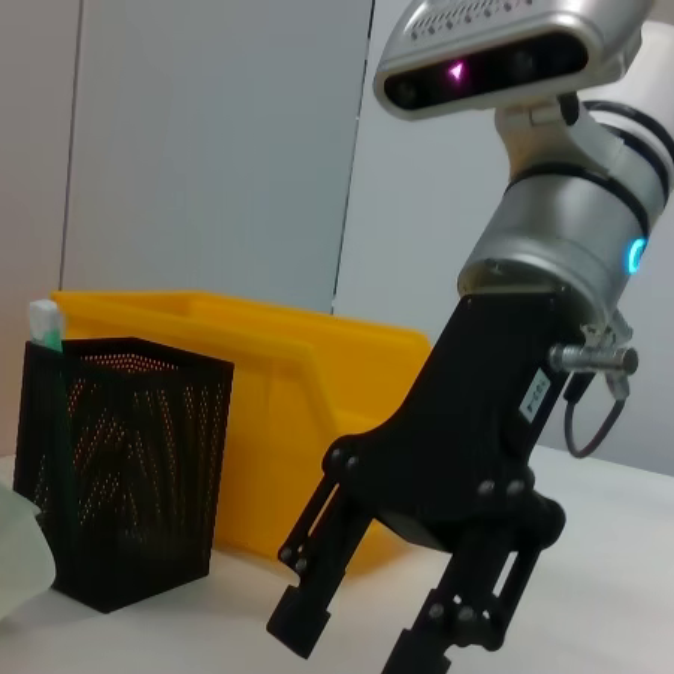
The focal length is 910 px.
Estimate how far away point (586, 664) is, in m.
0.415
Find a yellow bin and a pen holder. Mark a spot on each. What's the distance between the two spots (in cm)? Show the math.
Yellow bin: pixel (320, 377), depth: about 44.7 cm
Pen holder: pixel (121, 437), depth: about 39.4 cm
Offset in the image plane: about 9.3 cm
Depth offset = 44.7 - 39.4 = 5.3 cm
Total distance = sqrt(offset in the image plane^2 + depth offset^2) = sqrt(9.3^2 + 5.3^2) = 10.7 cm
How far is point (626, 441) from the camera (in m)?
0.909
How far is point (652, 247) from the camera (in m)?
0.880
